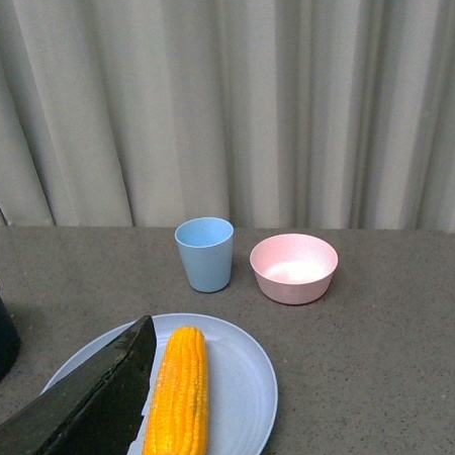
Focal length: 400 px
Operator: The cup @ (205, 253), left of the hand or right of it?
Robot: left
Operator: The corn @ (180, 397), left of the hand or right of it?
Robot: left
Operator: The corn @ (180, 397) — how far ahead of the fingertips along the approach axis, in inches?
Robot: 6.2 inches
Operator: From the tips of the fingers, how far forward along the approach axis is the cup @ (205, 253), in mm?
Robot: 354 millimeters
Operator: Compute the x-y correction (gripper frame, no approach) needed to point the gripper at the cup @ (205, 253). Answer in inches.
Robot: 4.0 inches to the left; 8.1 inches down
